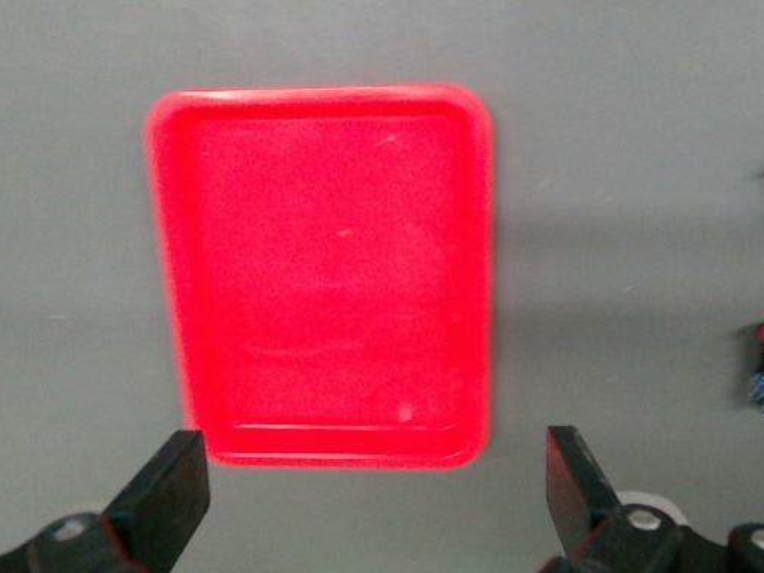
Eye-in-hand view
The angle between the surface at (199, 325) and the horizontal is 44 degrees.
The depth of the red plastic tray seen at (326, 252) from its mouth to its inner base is 2.3 cm.
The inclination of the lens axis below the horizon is 70 degrees.
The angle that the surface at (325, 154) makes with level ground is 0 degrees.
